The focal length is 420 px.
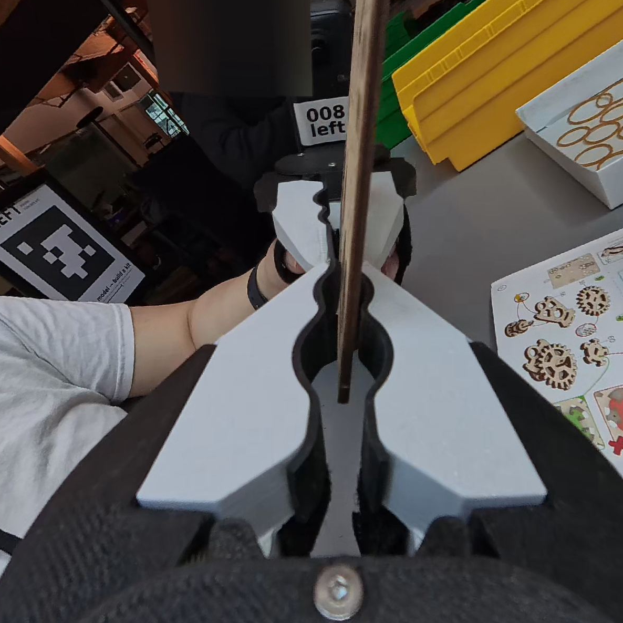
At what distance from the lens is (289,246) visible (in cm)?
18.7

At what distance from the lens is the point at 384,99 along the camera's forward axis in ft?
2.214

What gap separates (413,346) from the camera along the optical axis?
9.3 cm

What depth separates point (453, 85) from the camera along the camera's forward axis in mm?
405

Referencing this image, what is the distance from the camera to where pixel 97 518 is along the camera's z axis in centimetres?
6.6

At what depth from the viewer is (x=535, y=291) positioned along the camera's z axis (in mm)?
266

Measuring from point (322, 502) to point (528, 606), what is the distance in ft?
0.781

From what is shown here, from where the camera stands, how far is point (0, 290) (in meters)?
4.266

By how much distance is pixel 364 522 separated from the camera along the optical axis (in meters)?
0.232

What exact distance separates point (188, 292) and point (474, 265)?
11.171 feet

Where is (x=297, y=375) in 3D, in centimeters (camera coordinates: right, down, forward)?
(-0.2, 1.3, 8.8)

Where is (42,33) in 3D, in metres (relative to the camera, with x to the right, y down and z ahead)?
(-2.840, -2.996, 4.697)

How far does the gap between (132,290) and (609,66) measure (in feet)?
3.011

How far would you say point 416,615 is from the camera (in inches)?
1.91

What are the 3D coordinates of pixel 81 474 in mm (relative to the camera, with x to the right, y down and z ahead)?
(-36, 26, 72)
